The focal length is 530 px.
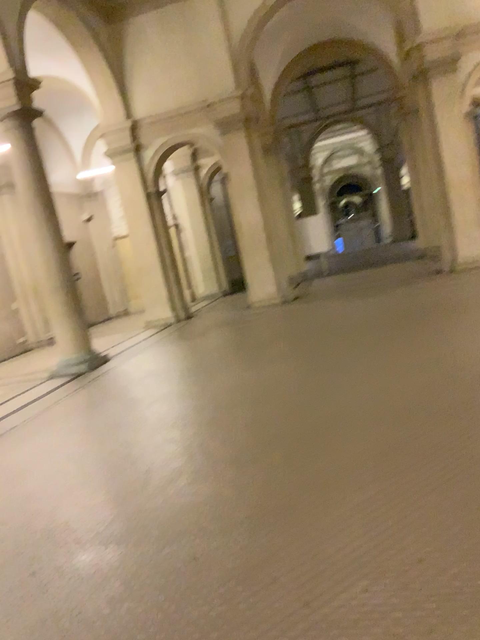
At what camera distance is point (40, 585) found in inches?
106

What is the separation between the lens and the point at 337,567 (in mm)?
2332

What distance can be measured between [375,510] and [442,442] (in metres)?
0.88

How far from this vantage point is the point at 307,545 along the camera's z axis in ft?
8.36

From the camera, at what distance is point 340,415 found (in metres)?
4.21

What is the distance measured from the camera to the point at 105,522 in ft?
10.6

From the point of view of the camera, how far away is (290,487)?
3182mm

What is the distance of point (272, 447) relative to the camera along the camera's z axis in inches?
152

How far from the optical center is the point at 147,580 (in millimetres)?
2535

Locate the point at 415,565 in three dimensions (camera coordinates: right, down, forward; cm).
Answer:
(74, 106, 224)

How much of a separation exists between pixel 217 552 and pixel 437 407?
210 cm

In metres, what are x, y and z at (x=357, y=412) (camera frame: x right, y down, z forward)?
(0.93, 0.78, 4.19)

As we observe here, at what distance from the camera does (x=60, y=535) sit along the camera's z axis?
3195mm

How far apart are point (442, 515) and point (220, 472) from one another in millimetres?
1520

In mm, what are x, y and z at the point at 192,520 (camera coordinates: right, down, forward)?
(-264, 1179, 3031)
